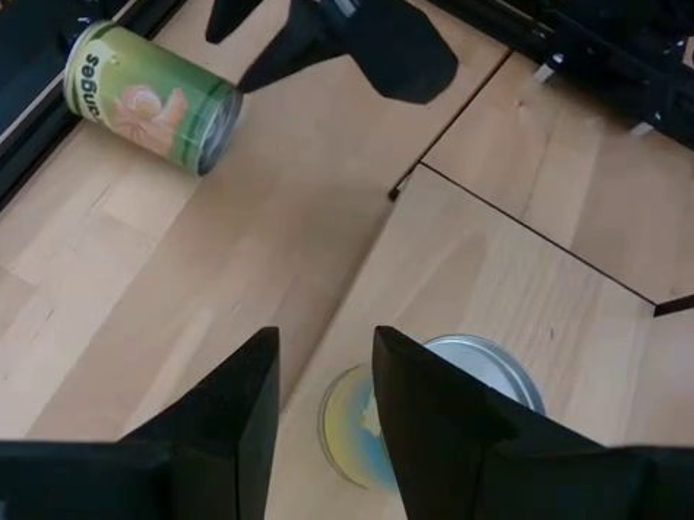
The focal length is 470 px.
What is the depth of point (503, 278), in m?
0.32
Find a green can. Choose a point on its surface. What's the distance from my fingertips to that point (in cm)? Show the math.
Where the fingertips would meet: pixel (324, 344), depth ≈ 11.0 cm
Green can: pixel (138, 89), depth ≈ 29.6 cm
Ahead = object depth − fingertip depth = 29.6 − 11.0 = 18.6 cm
Right of the fingertips ≈ -10.0 cm
Down from the fingertips ≈ -12.7 cm
Total distance = √(ahead² + right² + down²) = √(18.6² + (-10.0)² + (-12.7)²) = 24.6 cm
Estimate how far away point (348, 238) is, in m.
0.36
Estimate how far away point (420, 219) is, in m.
0.32
